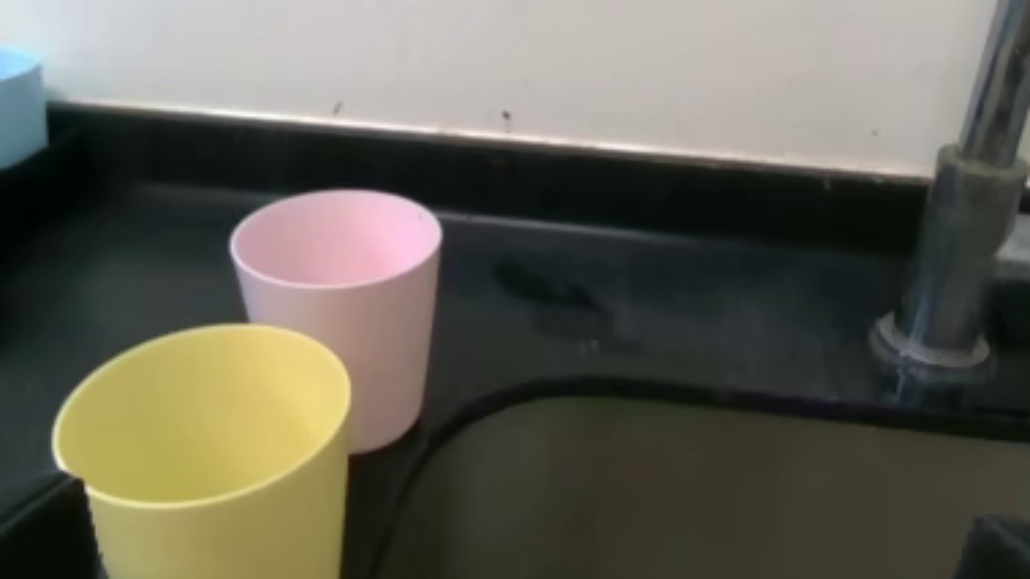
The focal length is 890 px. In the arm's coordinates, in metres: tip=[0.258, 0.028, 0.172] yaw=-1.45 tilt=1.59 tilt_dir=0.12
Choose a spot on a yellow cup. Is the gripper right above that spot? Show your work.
Yellow cup: at (197, 439)
Going straight down, the gripper lands: below the image
Error right in the image ≈ -0.103 m
Error up in the image ≈ 0.140 m
Image right, in the arm's axes = (cos(yaw), sin(yaw)) = (cos(-1.45), sin(-1.45)) = (0.121, -0.993)
Image up, in the arm's axes = (-sin(yaw), cos(yaw)) = (0.993, 0.121)
Move = error right × image right + error up × image up = -0.103 × (0.121, -0.993) + 0.140 × (0.993, 0.121) = (0.127, 0.119) m
Goal = tip + move = (0.258, 0.028) + (0.127, 0.119) = (0.385, 0.147) m
Distance to move = √(0.127² + 0.119²) = 0.174 m
Lined up (within 0.02 m)? 0.174 ≥ 0.02, so no
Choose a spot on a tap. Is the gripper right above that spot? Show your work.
Tap: at (982, 246)
Going straight down, the gripper lands: below the image
Error right in the image ≈ 0.190 m
Error up in the image ≈ 0.263 m
Image right, in the arm's axes = (cos(yaw), sin(yaw)) = (cos(-1.45), sin(-1.45)) = (0.121, -0.993)
Image up, in the arm's axes = (-sin(yaw), cos(yaw)) = (0.993, 0.121)
Move = error right × image right + error up × image up = 0.190 × (0.121, -0.993) + 0.263 × (0.993, 0.121) = (0.284, -0.157) m
Goal = tip + move = (0.258, 0.028) + (0.284, -0.157) = (0.542, -0.129) m
Distance to move = √(0.284² + (-0.157)²) = 0.325 m
Lined up (within 0.02 m)? 0.325 ≥ 0.02, so no
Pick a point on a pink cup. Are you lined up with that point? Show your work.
Pink cup: at (338, 248)
Going straight down, the gripper lands: below the image
Error right in the image ≈ -0.079 m
Error up in the image ≈ 0.241 m
Image right, in the arm's axes = (cos(yaw), sin(yaw)) = (cos(-1.45), sin(-1.45)) = (0.121, -0.993)
Image up, in the arm's axes = (-sin(yaw), cos(yaw)) = (0.993, 0.121)
Move = error right × image right + error up × image up = -0.079 × (0.121, -0.993) + 0.241 × (0.993, 0.121) = (0.230, 0.108) m
Goal = tip + move = (0.258, 0.028) + (0.230, 0.108) = (0.488, 0.136) m
Distance to move = √(0.230² + 0.108²) = 0.254 m
Lined up (within 0.02 m)? 0.254 ≥ 0.02, so no
